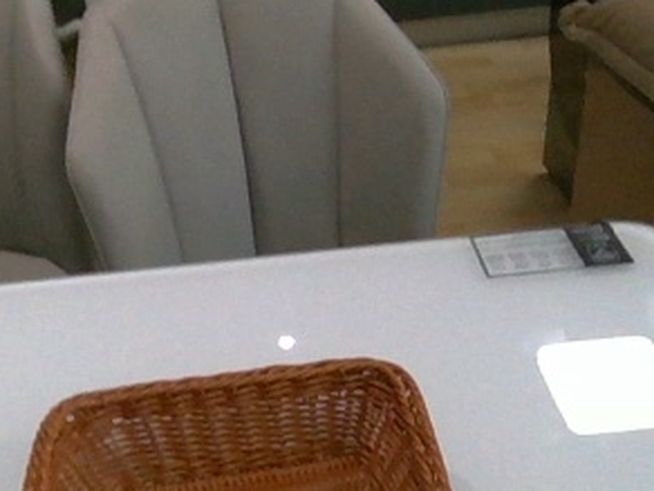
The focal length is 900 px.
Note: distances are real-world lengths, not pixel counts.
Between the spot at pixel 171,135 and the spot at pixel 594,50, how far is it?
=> Roughly 81.8 centimeters
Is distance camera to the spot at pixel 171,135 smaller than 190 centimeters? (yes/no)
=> Yes
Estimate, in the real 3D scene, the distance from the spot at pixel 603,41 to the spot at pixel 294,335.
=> Roughly 103.7 centimeters
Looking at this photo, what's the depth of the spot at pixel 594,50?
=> Roughly 158.7 centimeters
